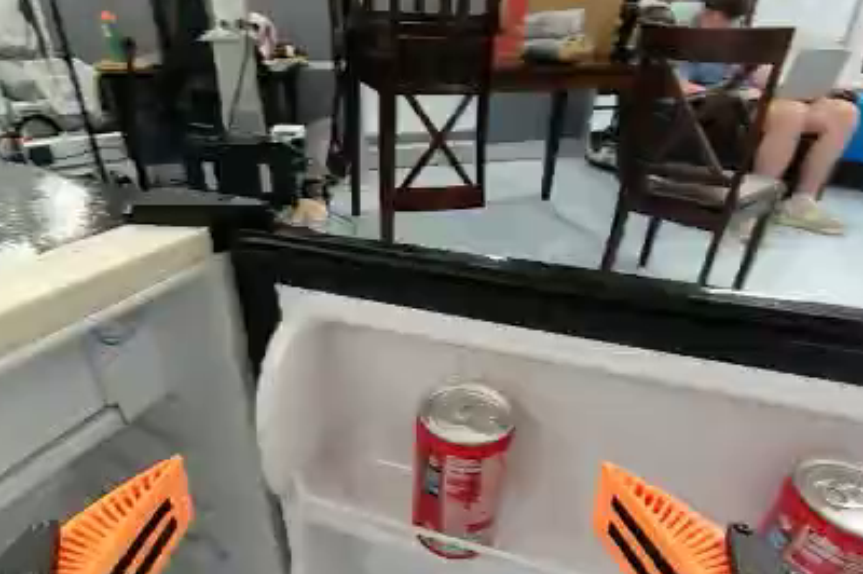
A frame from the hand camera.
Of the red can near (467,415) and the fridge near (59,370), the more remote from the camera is the fridge.
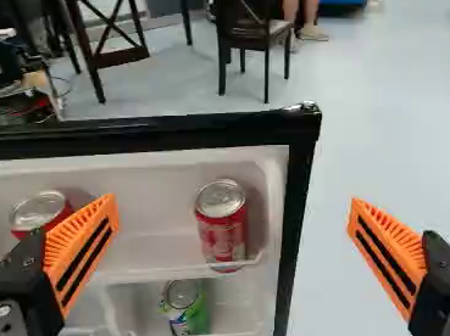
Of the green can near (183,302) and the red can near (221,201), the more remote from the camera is the green can.
